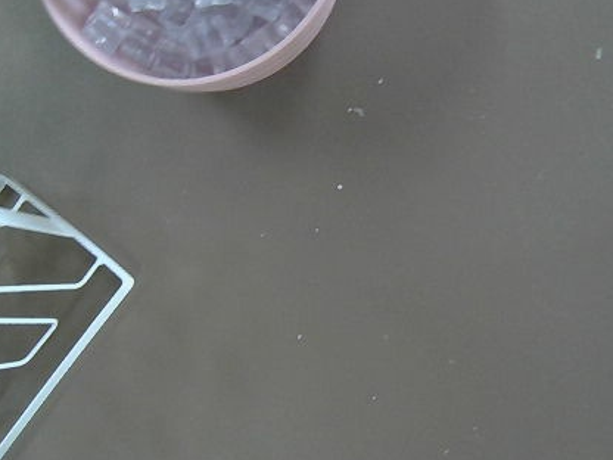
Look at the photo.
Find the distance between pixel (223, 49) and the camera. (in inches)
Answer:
Depth: 18.3 in.
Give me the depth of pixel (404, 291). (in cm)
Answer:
Estimated at 46.7 cm.
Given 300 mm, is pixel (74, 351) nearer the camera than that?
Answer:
No.
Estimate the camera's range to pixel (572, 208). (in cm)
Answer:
It's 45.0 cm away.
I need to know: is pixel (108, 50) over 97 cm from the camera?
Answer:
No.
